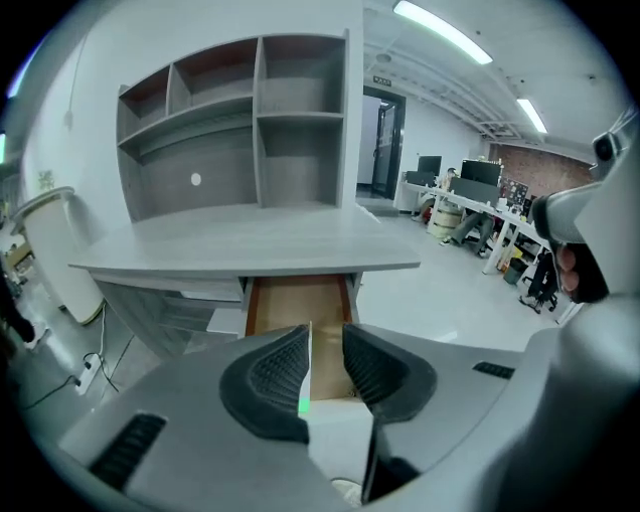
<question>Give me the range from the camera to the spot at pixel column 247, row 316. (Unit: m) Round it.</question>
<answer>It's roughly 0.23 m from the lens.</answer>
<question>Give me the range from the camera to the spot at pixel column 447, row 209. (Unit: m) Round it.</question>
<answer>It's roughly 2.10 m from the lens.</answer>
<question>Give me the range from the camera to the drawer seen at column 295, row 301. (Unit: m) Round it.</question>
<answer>It's roughly 0.31 m from the lens.</answer>
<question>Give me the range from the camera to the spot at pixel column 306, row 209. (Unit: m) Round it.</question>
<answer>It's roughly 0.44 m from the lens.</answer>
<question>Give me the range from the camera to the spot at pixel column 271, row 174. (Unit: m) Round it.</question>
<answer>It's roughly 0.50 m from the lens.</answer>
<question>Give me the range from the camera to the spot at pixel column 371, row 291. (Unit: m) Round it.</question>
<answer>It's roughly 1.21 m from the lens.</answer>
